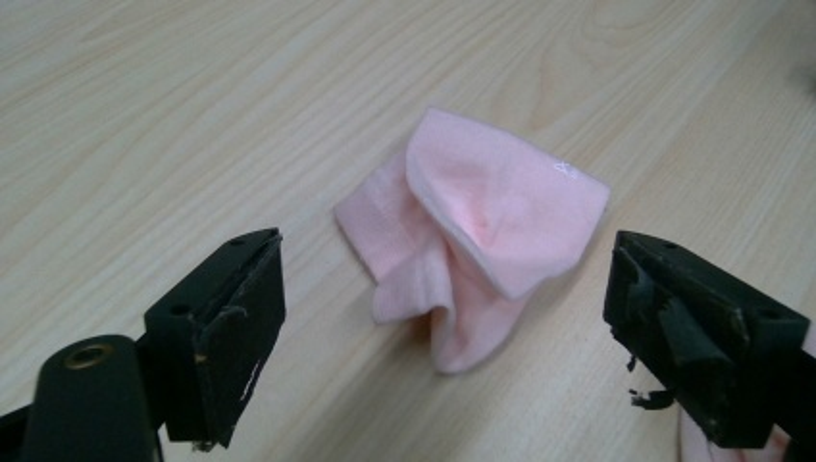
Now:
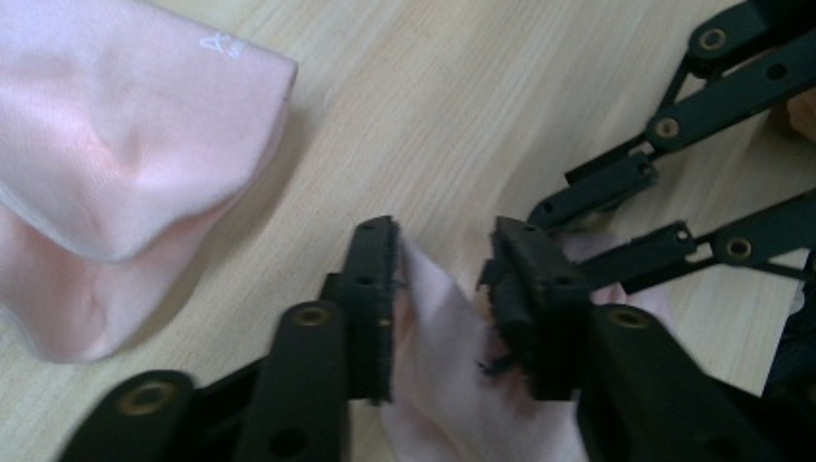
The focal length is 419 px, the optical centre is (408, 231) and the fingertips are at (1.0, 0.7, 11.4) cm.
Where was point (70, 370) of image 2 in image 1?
[430, 378]
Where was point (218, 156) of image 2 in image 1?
[552, 241]
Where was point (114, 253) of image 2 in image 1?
[509, 294]
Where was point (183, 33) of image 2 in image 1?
[543, 159]
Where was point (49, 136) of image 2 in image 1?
[449, 211]
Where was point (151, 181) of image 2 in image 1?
[507, 251]
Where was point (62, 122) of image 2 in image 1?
[456, 204]
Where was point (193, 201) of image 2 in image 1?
[551, 268]
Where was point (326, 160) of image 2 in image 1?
[608, 257]
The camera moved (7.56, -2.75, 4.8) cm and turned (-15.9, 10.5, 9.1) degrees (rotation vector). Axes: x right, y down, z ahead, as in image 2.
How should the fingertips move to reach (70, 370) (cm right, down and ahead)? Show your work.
Same point in image 1: (430, 378)
Lens distortion: small
Corrected for the turn = (430, 378) rotated by (15.9, -10.5, -9.1) degrees = (367, 258)
Parallax in x = 367 − 70 = 297 px
Pixels from centre = 367 − 408 = -41 px
Depth = (focal length × move right − pixels from centre × move ahead) ÷ parallax = (419 × 7.56 − (-41) × 4.8) ÷ 297 = (3167.64 − (-196.8)) ÷ 297 = 3364.44 ÷ 297 = 11.3 cm
Right of the camera = (x − centre x) × depth ÷ focal length = (70 − 408) × 11.3 ÷ 419 = -9.1 cm
Down from the camera = (y − centre y) × depth ÷ focal length = (370 − 231) × 11.3 ÷ 419 = 3.7 cm
From the fingertips = (right, down, depth) − fingertips = (-9.1, 3.7, 11.3) − (1.0, 0.7, 11.4) = (-10.1, 3.0, -0.1) cm
If I closed now, would that point be between the fingertips? no
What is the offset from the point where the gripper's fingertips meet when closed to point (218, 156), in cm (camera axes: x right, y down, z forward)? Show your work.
Same point in image 1: (552, 241)
Lens distortion: small
Corrected for the turn = (552, 241) rotated by (15.9, -10.5, -9.1) degrees = (465, 108)
Parallax in x = 465 − 218 = 247 px
Pixels from centre = 465 − 408 = 57 px
Depth = (focal length × move right − pixels from centre × move ahead) ÷ parallax = (419 × 7.56 − 57 × 4.8) ÷ 247 = (3167.64 − 273.6) ÷ 247 = 2894.04 ÷ 247 = 11.7 cm
Right of the camera = (x − centre x) × depth ÷ focal length = (218 − 408) × 11.7 ÷ 419 = -5.3 cm
Down from the camera = (y − centre y) × depth ÷ focal length = (156 − 231) × 11.7 ÷ 419 = -2.1 cm
From the fingertips = (right, down, depth) − fingertips = (-5.3, -2.1, 11.7) − (1.0, 0.7, 11.4) = (-6.3, -2.8, 0.3) cm
If I closed now, would that point be between the fingertips? no
